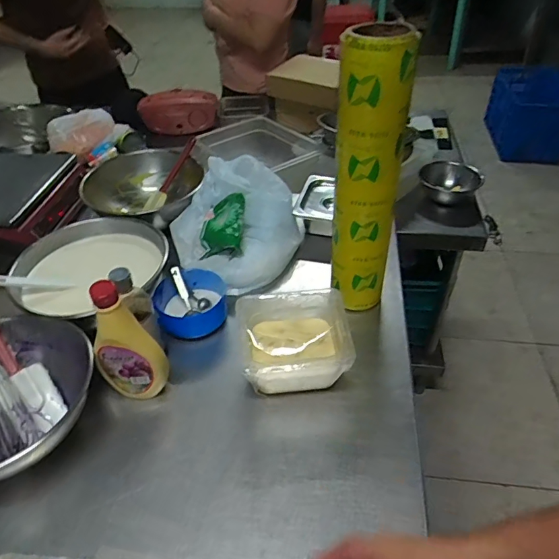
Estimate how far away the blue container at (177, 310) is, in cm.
85.8
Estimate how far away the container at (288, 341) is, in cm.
75.9
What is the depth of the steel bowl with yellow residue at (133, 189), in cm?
110.4
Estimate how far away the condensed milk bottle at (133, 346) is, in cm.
68.9
